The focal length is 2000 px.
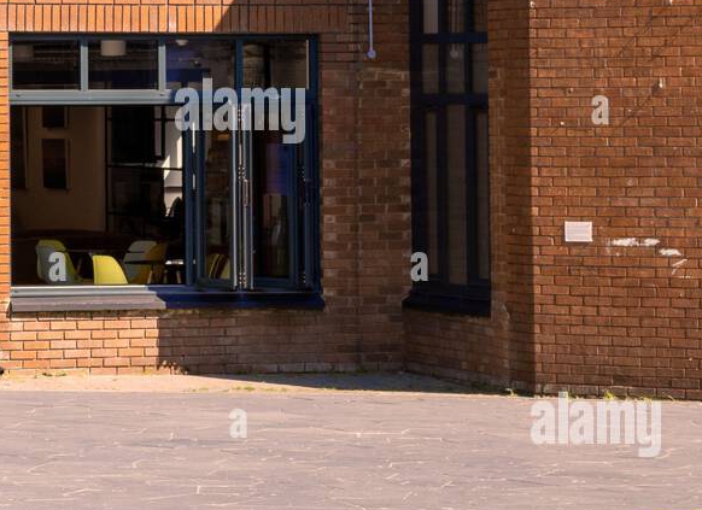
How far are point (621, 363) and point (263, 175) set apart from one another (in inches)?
155

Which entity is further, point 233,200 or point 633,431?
point 233,200

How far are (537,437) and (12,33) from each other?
6.36 m

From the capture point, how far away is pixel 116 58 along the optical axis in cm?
1816

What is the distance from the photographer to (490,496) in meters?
12.2

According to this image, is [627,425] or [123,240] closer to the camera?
[627,425]

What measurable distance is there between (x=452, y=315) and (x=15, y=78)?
4503mm

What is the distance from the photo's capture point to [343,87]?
728 inches

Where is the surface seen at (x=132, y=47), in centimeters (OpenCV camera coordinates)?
(-201, -190, 1819)

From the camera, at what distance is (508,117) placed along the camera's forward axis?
17176 millimetres

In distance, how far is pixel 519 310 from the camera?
1711 centimetres

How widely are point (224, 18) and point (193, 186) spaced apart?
158 cm

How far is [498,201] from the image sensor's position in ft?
57.0

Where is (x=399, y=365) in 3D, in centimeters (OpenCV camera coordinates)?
(45, 103, 1870)

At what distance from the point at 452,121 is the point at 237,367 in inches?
118

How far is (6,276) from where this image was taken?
58.7ft

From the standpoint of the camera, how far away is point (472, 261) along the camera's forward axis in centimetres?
1809

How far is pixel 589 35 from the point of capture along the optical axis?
16.7 m

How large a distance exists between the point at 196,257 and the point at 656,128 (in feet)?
14.8

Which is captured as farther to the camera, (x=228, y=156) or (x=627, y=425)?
(x=228, y=156)

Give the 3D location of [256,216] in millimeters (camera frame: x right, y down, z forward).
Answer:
(-880, -358, 18544)
